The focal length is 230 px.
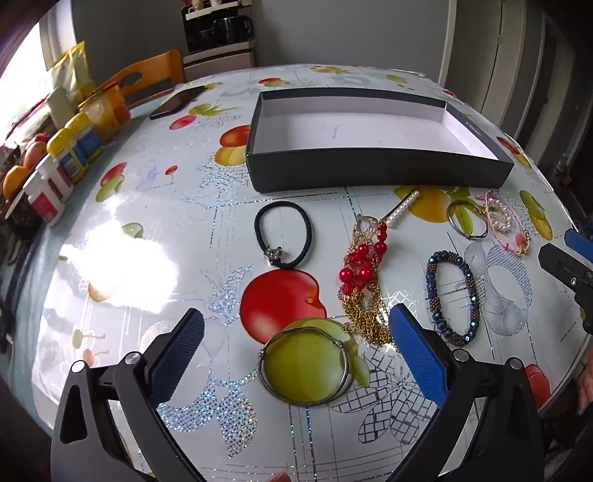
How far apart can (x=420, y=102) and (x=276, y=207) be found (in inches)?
11.48

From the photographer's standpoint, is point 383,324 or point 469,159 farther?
point 469,159

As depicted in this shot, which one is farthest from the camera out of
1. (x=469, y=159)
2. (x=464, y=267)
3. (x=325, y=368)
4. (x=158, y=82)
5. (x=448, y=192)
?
(x=158, y=82)

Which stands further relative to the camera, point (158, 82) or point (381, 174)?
point (158, 82)

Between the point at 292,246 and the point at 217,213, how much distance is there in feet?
0.24

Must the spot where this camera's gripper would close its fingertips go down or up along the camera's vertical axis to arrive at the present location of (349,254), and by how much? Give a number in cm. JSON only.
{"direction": "up", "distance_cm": 2.9}

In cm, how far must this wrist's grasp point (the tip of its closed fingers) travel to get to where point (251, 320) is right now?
3.0

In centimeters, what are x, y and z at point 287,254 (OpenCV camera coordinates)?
(-0.7, 0.7, 16.0)

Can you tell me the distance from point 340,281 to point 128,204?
0.781ft

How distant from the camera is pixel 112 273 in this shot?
15.6 centimetres

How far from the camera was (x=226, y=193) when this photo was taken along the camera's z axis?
20.0 centimetres

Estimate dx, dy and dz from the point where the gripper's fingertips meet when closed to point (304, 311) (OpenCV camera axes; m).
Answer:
(0.005, 0.006, 0.005)

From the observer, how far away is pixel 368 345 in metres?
0.12

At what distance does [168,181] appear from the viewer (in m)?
0.22

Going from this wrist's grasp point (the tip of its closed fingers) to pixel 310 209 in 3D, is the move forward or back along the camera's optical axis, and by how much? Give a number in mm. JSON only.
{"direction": "forward", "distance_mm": 52}

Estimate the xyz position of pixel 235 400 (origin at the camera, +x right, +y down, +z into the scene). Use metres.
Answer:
(-0.035, 0.088, 0.104)

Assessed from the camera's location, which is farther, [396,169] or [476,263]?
[396,169]

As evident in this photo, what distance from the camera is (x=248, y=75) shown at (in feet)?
1.55

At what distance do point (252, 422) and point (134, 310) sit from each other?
0.385 feet

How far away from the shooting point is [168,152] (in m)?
0.26

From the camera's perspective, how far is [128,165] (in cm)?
26.0

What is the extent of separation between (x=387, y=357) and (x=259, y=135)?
0.804ft

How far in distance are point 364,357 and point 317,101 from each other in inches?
12.09

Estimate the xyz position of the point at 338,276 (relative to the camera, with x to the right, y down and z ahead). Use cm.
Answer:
(2.7, 2.0, 14.8)

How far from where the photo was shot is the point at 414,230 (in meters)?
0.17

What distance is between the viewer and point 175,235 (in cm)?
17.5

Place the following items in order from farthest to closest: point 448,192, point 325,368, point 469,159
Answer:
1. point 448,192
2. point 469,159
3. point 325,368
